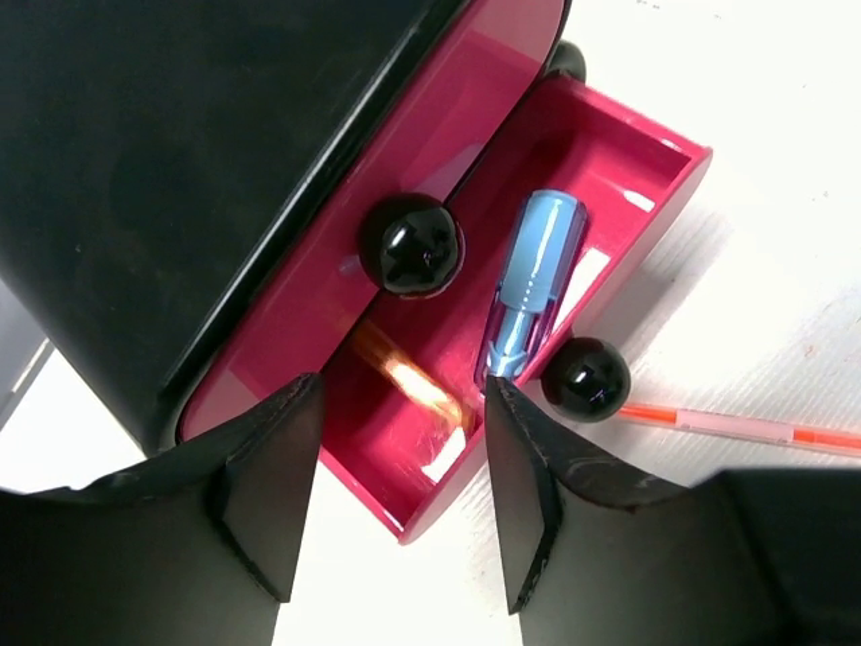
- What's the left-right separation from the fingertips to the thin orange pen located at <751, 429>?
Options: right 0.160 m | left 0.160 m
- right 0.160 m
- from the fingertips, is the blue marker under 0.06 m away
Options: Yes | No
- No
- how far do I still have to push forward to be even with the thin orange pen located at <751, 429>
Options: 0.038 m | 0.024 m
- 0.038 m
